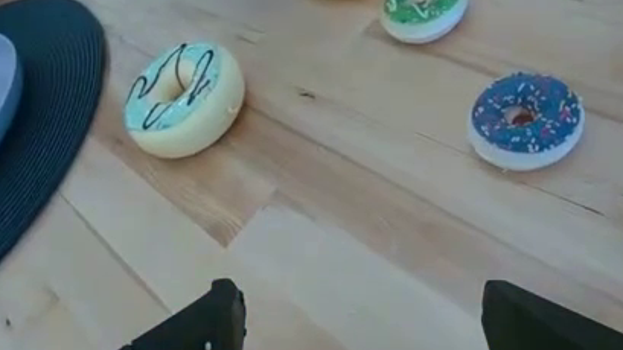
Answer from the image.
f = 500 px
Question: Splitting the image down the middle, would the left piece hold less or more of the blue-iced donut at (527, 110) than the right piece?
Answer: less

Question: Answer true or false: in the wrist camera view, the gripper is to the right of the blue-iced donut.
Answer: false

